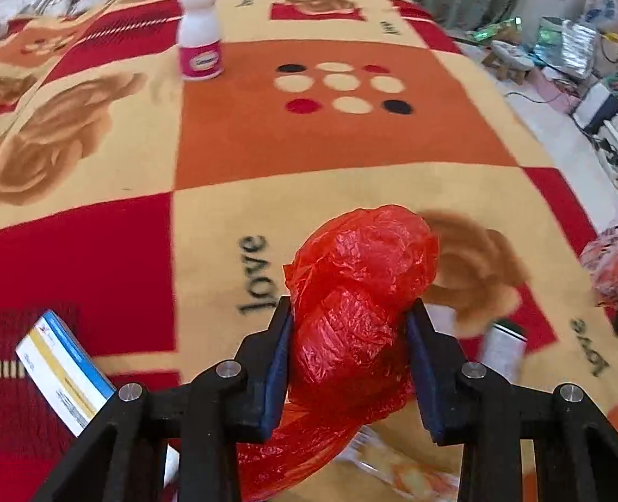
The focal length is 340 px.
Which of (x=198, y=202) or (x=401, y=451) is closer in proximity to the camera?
(x=401, y=451)

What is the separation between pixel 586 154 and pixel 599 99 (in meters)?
0.383

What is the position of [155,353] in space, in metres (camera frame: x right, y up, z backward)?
(-0.094, -0.063, -0.184)

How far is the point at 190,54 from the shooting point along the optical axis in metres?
0.296

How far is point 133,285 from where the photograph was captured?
0.668ft

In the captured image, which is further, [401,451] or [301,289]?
[401,451]

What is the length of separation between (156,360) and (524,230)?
305 millimetres

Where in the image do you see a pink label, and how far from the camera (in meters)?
(202, 61), 0.304 meters

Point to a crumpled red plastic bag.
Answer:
(360, 291)

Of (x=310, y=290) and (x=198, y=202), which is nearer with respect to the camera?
(x=310, y=290)

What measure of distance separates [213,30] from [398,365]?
1.149 ft

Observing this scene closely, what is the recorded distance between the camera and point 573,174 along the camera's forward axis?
1.093 meters

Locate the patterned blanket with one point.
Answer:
(300,144)

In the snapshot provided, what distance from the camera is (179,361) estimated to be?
18.3 centimetres

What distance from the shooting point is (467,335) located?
0.669ft

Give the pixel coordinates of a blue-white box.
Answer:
(63,378)

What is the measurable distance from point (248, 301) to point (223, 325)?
0.023 metres

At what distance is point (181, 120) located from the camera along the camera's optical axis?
0.284 metres

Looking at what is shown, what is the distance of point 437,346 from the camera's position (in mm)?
85

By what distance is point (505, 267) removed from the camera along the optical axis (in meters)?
0.233

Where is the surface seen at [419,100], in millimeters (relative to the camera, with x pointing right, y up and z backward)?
(121, 170, -336)
